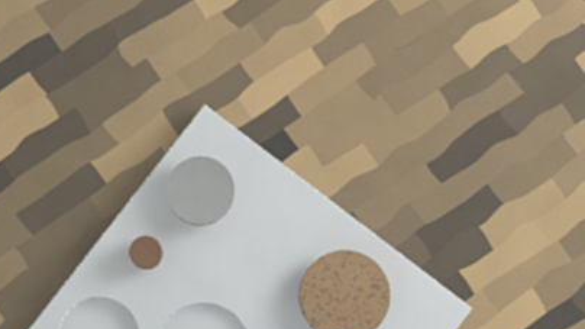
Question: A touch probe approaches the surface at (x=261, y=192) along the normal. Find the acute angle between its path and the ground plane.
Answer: Approximately 90°.

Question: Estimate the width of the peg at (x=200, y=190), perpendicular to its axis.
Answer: Approximately 0.04 m.

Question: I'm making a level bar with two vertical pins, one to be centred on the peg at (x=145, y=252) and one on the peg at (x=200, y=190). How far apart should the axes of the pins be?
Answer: Approximately 0.04 m.

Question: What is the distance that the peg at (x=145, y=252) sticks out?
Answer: Approximately 0.01 m.

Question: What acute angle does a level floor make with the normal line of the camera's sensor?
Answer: Approximately 80°.

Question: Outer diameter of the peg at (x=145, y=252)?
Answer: Approximately 0.02 m.

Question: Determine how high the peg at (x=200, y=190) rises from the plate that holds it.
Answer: Approximately 0.01 m.

